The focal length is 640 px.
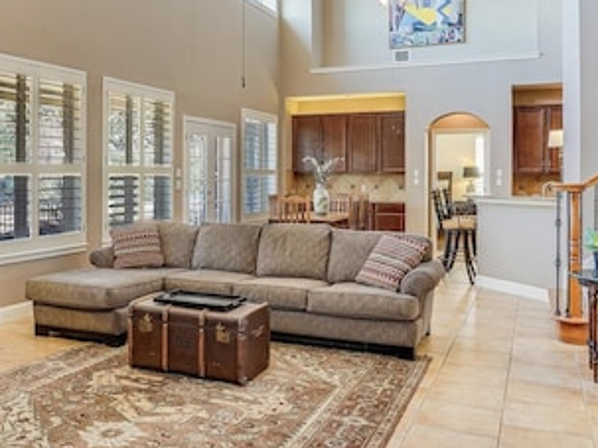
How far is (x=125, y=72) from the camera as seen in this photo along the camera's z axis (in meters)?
6.48

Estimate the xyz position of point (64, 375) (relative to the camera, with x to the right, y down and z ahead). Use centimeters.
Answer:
(-144, 93, 386)

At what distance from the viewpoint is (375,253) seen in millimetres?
4994

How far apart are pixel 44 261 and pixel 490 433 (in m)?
3.85

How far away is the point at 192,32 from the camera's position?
7.78 m

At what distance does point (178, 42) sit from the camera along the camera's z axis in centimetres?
749

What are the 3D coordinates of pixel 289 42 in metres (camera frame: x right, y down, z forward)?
(-0.18, -3.00, 10.48)

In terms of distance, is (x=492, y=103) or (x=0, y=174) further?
(x=492, y=103)

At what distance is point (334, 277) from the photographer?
5137mm

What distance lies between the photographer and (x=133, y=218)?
680cm

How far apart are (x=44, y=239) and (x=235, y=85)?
14.2 ft

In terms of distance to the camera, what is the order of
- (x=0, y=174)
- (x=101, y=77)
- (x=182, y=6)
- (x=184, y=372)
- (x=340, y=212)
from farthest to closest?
(x=340, y=212) → (x=182, y=6) → (x=101, y=77) → (x=0, y=174) → (x=184, y=372)

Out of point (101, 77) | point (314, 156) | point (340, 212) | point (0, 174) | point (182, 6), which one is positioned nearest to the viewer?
point (0, 174)

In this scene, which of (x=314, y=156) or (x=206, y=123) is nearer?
(x=206, y=123)

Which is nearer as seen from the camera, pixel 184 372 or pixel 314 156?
pixel 184 372

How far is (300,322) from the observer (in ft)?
15.7

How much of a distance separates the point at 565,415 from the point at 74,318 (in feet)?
10.4

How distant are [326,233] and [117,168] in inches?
97.2

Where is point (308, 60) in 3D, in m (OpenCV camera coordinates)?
(0.14, -2.67, 10.40)

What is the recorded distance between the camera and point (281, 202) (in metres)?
9.19

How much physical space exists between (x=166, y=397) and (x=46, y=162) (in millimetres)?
2800

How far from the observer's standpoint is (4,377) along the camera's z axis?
376 cm

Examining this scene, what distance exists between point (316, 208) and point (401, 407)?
4868 millimetres
